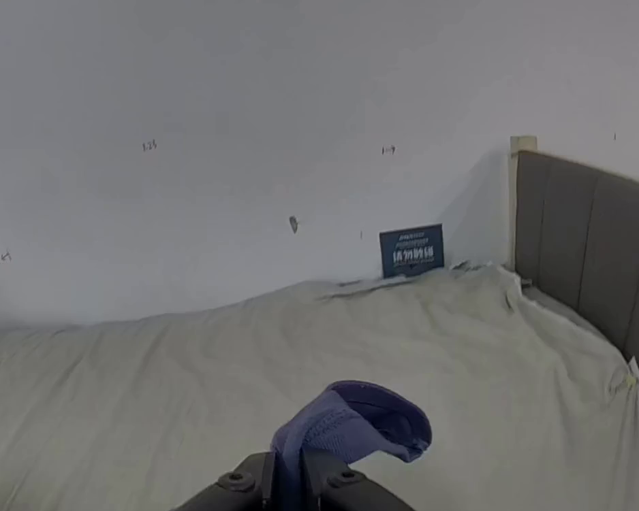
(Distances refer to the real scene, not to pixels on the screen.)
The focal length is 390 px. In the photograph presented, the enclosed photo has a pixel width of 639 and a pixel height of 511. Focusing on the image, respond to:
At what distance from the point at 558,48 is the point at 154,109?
111.3 centimetres

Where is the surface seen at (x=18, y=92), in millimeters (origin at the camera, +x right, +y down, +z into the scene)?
(-868, -505, 845)

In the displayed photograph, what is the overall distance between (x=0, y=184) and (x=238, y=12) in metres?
0.89

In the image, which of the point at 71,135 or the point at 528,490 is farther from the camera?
the point at 71,135

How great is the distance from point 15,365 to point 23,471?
496 mm

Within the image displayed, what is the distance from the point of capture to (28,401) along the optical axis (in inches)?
26.32

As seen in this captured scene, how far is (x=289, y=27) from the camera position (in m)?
0.85

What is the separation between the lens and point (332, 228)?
1.03m

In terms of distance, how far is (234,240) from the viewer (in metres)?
1.03

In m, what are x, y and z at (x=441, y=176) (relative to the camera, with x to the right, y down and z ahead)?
(0.322, -0.212, 0.988)

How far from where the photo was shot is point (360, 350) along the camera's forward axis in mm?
716

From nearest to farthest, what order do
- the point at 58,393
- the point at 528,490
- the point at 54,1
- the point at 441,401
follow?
the point at 528,490, the point at 441,401, the point at 58,393, the point at 54,1

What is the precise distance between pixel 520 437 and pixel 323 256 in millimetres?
708

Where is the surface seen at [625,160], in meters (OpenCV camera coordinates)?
(0.970, -0.320, 0.964)

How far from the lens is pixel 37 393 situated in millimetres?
697

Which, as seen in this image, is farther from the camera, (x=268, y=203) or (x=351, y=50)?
(x=268, y=203)

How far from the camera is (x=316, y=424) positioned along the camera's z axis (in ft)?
0.38

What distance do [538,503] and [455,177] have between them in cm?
81.8

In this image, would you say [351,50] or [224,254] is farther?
[224,254]

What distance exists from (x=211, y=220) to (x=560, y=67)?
107.3 cm

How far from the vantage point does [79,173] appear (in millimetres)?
945

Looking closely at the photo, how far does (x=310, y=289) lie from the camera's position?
1027mm

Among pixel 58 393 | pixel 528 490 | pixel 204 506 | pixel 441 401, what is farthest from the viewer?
pixel 58 393
